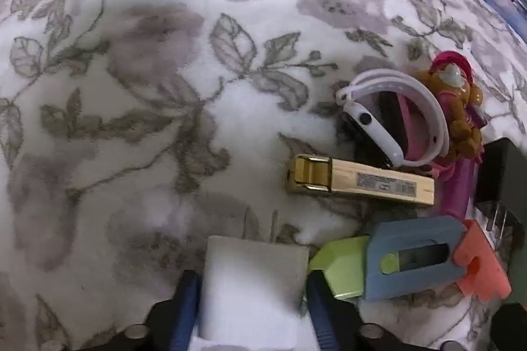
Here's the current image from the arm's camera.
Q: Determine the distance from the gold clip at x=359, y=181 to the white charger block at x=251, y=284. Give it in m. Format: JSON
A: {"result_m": 0.067}
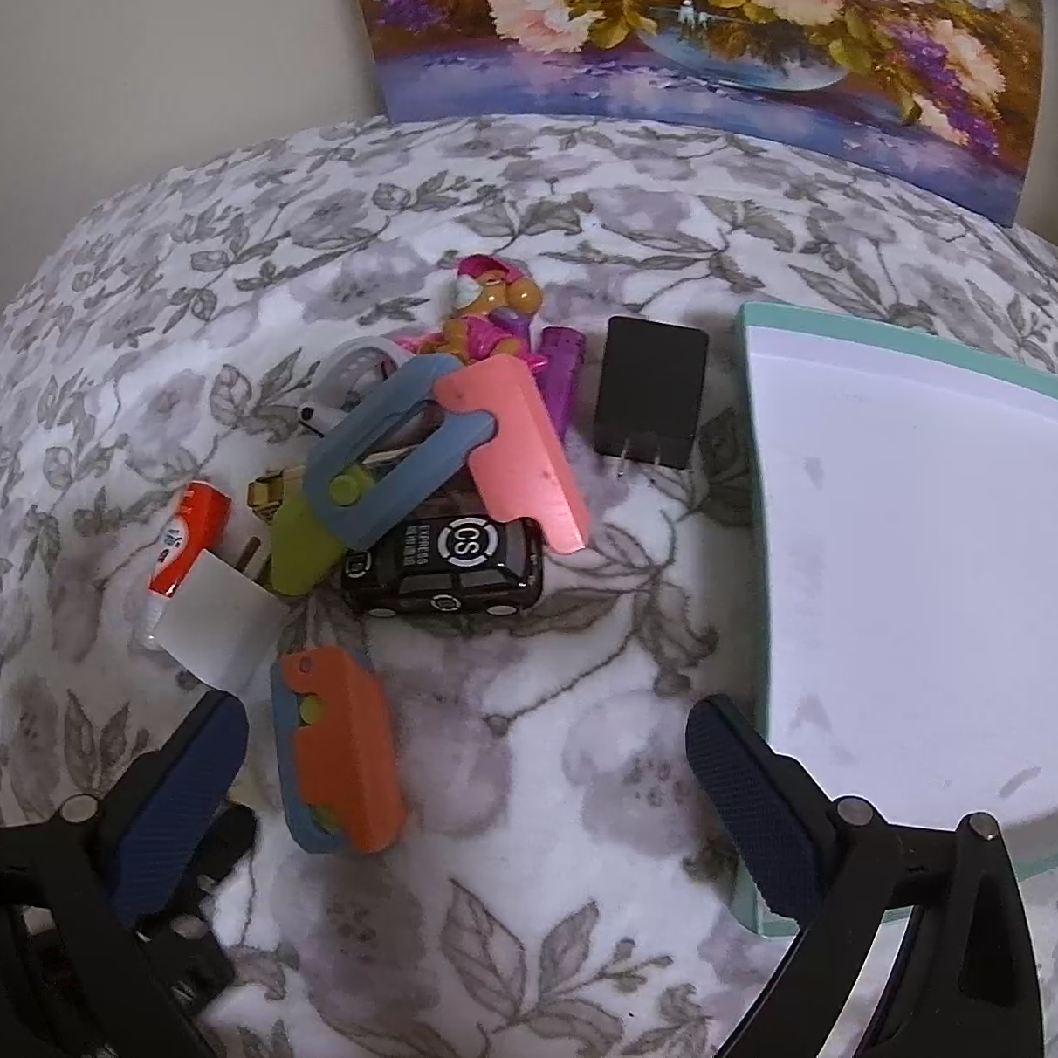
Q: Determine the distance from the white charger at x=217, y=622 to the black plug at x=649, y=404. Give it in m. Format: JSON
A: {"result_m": 0.176}
